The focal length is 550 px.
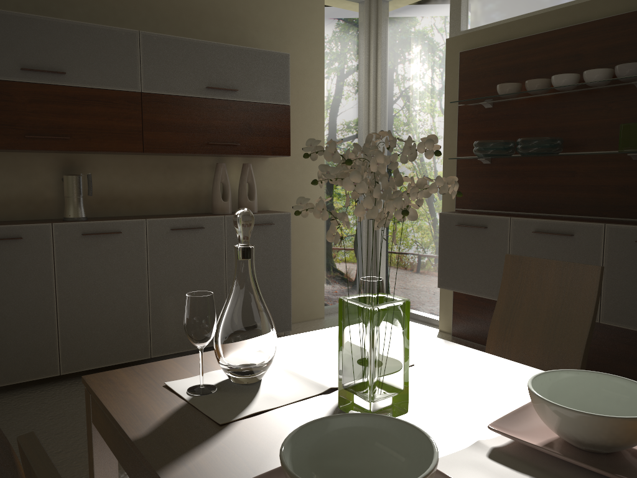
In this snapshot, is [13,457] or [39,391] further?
[39,391]

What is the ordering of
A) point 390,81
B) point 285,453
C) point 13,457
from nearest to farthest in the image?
1. point 285,453
2. point 13,457
3. point 390,81

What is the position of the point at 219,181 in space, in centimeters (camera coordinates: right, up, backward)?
(-74, 43, -415)

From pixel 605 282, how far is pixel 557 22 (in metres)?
1.76

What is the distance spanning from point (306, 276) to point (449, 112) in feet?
6.07

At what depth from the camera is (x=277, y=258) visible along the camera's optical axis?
171 inches

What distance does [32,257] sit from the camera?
11.0 feet

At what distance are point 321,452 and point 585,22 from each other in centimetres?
349

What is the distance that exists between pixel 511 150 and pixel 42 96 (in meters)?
3.01

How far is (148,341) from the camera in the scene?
12.5 ft

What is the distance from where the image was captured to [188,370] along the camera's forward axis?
1.45m

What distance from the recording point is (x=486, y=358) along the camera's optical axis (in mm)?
1545

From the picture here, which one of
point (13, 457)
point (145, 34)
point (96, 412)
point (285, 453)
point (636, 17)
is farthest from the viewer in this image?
point (145, 34)

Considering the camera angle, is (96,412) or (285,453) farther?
(96,412)

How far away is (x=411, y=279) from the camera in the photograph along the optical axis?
16.7ft

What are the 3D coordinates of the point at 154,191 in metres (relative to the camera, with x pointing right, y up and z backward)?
(-1.21, 0.35, -4.08)

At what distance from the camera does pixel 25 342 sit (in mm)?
3361

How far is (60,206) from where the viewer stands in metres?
3.72

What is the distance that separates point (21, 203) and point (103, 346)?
42.2 inches

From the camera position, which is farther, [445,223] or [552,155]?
[445,223]

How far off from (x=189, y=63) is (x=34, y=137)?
1.13 meters

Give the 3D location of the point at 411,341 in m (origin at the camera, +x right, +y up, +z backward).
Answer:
(0.29, -0.32, -1.71)

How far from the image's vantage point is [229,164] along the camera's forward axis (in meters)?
4.41
